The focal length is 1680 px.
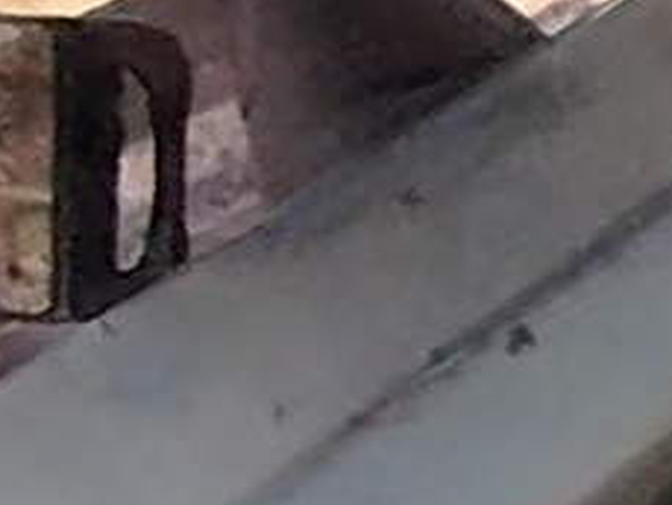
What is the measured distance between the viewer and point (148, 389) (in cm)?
31.2

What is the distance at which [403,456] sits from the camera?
26.4 centimetres

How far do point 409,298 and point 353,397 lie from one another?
0.026m

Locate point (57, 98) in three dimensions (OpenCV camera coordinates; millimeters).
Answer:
(-65, -36, 390)

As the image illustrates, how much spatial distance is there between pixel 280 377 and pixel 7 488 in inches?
2.15

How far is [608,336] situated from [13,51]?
176 mm

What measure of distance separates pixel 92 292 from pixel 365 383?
0.111m

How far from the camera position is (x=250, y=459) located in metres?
0.302

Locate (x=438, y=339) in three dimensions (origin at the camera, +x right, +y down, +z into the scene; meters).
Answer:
(0.020, 0.017, 0.320)

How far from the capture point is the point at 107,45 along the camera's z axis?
0.396 m

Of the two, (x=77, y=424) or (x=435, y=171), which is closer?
(x=77, y=424)

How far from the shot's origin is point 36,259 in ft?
1.297

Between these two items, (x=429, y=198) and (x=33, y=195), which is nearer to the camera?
(x=429, y=198)

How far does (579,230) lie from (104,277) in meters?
0.126

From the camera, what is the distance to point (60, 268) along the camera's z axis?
1.295 feet

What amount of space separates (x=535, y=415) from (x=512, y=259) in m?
0.070

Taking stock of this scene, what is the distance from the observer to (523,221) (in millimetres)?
342

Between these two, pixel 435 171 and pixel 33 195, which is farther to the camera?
pixel 33 195

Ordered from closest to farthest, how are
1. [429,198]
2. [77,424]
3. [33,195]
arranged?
1. [77,424]
2. [429,198]
3. [33,195]

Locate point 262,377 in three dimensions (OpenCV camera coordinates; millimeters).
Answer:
(-14, 23, 314)

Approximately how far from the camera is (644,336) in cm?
28.1

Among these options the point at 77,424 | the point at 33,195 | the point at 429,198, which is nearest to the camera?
the point at 77,424

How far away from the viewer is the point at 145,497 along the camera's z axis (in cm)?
29.6
